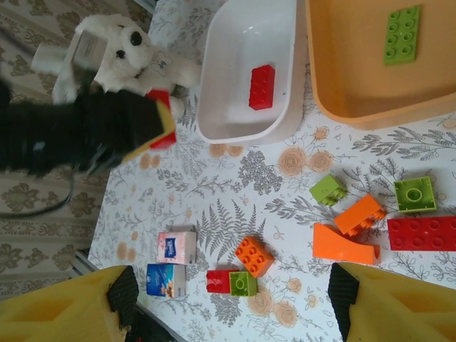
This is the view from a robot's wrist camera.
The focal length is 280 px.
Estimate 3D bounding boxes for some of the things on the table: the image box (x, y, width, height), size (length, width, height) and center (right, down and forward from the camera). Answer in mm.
pink tissue pack: [157, 232, 40, 33], [66, 52, 29], [-83, 131, 476] mm

